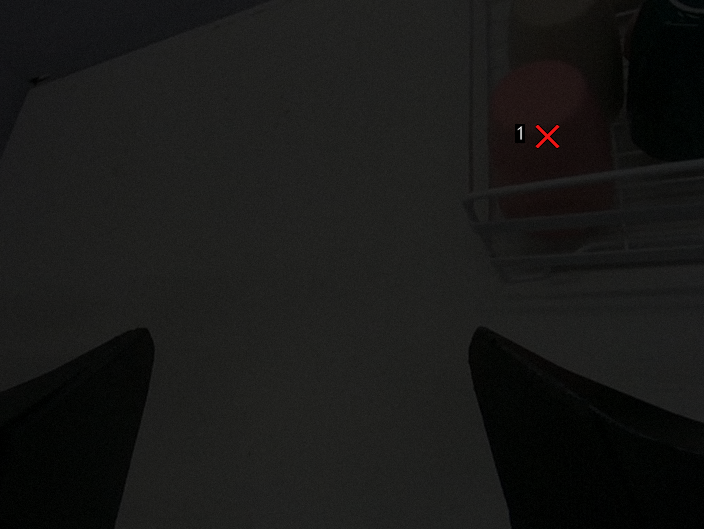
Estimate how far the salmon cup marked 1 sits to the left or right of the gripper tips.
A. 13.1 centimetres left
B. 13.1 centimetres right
B
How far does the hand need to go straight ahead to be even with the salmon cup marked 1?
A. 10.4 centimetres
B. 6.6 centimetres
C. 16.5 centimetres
C
